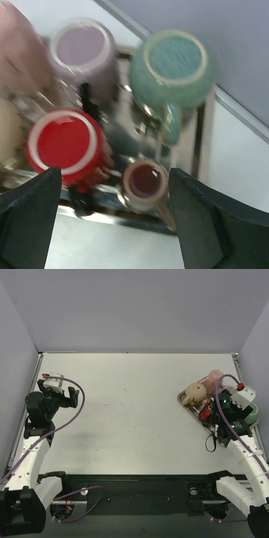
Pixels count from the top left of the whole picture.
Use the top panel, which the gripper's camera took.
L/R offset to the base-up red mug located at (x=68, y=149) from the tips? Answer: 50 millimeters to the left
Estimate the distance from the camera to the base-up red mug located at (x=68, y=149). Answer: Approximately 254 millimeters
